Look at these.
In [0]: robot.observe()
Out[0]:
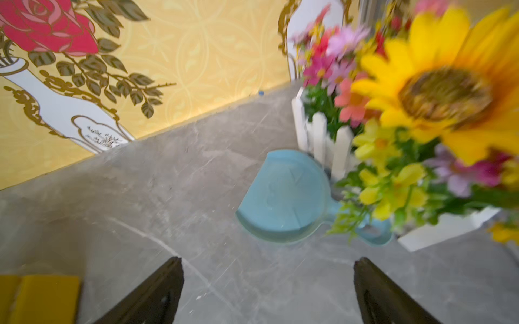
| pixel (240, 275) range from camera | 25.5 centimeters |
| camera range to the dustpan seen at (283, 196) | 29.8 centimeters |
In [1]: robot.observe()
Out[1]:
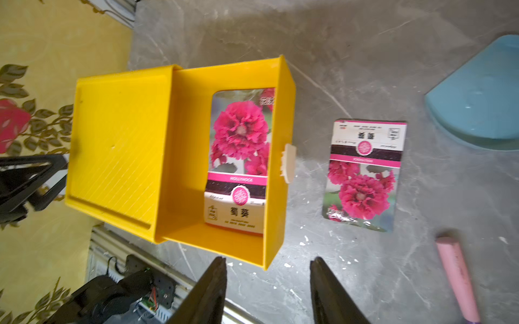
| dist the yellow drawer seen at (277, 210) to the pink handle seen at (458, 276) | 28.2 centimeters |
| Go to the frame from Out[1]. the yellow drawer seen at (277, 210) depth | 19.0 centimeters |
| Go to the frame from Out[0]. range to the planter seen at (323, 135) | 23.5 centimeters |
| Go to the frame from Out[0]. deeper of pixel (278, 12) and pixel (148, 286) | pixel (278, 12) |
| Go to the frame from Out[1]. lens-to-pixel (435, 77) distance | 29.1 centimeters |
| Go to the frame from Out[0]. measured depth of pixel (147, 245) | 30.9 centimeters |
